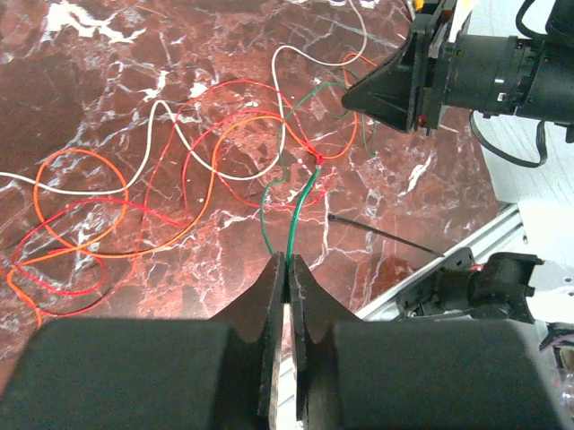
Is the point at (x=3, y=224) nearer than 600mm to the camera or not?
yep
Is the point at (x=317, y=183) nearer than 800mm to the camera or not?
yep
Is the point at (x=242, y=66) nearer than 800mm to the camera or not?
yep
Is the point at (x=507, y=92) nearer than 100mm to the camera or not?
nope
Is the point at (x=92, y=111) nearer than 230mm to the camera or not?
nope
